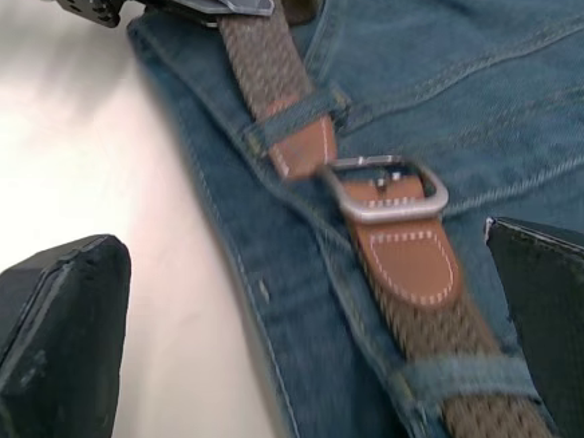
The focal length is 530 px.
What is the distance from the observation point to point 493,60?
0.253 meters

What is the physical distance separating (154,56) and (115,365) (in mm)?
198

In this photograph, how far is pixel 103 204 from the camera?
22.0 centimetres

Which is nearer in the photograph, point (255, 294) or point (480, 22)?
point (255, 294)

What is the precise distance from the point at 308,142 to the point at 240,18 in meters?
0.069

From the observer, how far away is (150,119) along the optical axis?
0.254m

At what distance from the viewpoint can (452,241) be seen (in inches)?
7.43

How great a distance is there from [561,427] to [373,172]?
0.133m

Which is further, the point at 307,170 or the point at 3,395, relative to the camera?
the point at 307,170

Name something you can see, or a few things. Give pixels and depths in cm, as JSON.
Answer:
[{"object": "long dark brown braided belt", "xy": [267, 56], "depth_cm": 22.6}, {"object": "small silver rectangular buckle", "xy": [383, 189], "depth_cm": 18.7}]

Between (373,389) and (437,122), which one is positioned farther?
(437,122)

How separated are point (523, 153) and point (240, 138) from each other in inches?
4.44

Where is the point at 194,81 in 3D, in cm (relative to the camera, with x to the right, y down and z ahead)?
(-4.5, -6.3, 23.5)

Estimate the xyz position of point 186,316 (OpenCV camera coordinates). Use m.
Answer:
(-0.037, 0.034, 0.181)

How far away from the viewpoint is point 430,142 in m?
0.216

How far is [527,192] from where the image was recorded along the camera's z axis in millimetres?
200

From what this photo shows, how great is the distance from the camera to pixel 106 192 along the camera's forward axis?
0.225m

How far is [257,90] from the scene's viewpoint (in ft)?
0.719
